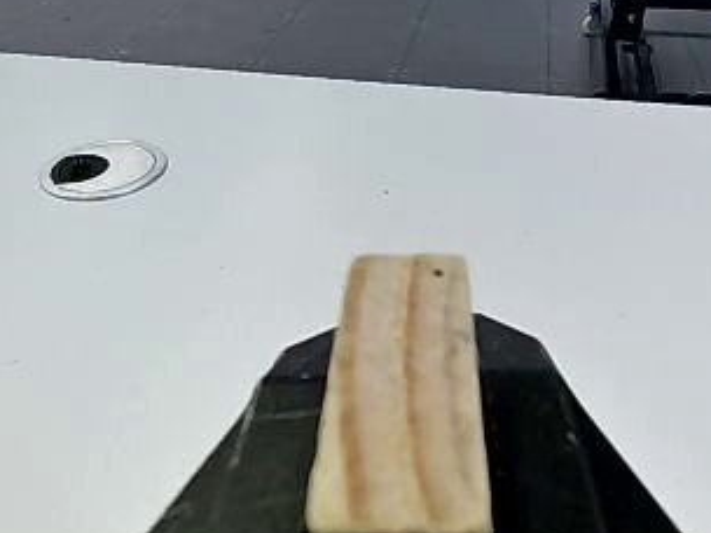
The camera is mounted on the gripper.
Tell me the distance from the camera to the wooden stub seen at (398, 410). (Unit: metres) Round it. 0.06 metres.
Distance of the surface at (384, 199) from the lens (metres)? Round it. 0.30 metres.
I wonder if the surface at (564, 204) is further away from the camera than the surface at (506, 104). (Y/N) N.
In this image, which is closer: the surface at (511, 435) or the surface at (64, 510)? The surface at (511, 435).
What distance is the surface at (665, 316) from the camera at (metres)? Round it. 0.24 metres.
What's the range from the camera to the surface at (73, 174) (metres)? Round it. 0.32 metres.
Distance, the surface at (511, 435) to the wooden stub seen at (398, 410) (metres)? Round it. 0.01 metres.
